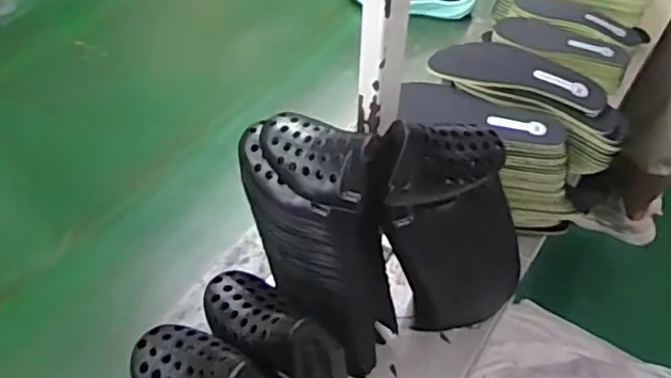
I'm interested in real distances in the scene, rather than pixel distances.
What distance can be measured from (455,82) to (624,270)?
1.009 meters

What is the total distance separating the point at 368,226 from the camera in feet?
1.968

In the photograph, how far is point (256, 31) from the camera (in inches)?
44.38

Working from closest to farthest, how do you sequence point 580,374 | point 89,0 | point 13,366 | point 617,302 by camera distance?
point 13,366 → point 580,374 → point 89,0 → point 617,302

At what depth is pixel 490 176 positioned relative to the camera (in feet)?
1.941

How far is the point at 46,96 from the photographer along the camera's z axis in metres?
0.959

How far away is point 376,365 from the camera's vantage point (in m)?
0.667

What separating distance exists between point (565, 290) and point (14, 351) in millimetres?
1229

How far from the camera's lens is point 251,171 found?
0.569 m

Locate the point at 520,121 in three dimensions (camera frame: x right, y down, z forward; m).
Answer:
(0.195, -0.072, 0.692)

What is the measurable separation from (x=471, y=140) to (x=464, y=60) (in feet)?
0.660

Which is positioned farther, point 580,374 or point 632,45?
point 580,374

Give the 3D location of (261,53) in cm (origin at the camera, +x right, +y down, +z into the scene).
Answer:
(-12.6, -22.9, 108.9)

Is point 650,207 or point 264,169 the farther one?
point 650,207

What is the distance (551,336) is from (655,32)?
0.552m

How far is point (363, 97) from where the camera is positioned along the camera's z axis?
0.530m

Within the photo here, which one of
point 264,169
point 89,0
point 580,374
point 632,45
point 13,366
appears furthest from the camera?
point 89,0

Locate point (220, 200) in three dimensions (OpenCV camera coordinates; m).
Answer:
(-0.147, 0.014, 0.825)

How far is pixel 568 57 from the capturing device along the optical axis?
0.882 meters

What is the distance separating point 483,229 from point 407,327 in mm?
140

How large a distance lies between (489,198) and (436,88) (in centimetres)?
17.4

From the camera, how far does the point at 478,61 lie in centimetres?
73.7

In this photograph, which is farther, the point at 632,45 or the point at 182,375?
the point at 632,45
